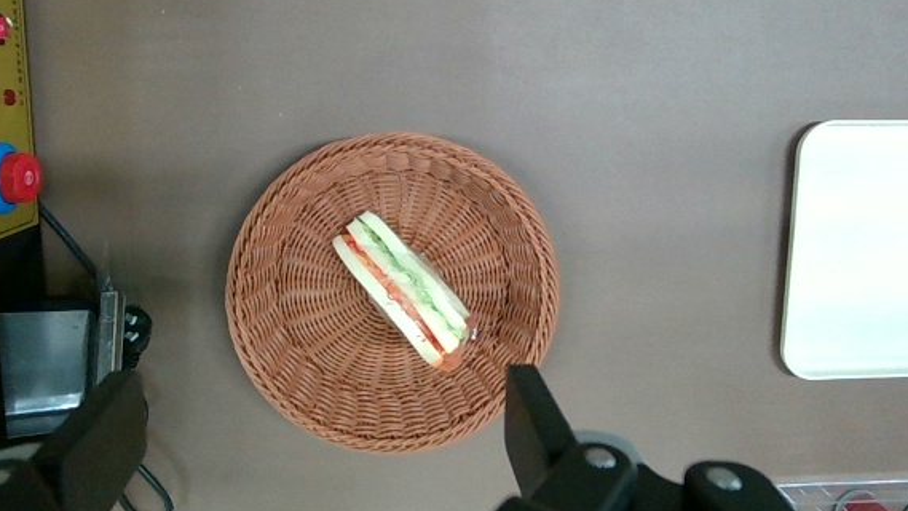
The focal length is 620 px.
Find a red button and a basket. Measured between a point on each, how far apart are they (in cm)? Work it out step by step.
Red button: at (18, 181), depth ≈ 49.2 cm
Basket: at (319, 350), depth ≈ 59.0 cm
Gap in the image plane ≈ 28.0 cm
Depth gap = 59.0 − 49.2 = 9.8 cm
Total distance = √(gap in the image plane² + depth gap²) = √(28.0² + 9.8²) = 29.7 cm
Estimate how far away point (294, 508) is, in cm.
61.7
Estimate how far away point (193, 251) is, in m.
0.582
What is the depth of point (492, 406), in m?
0.564
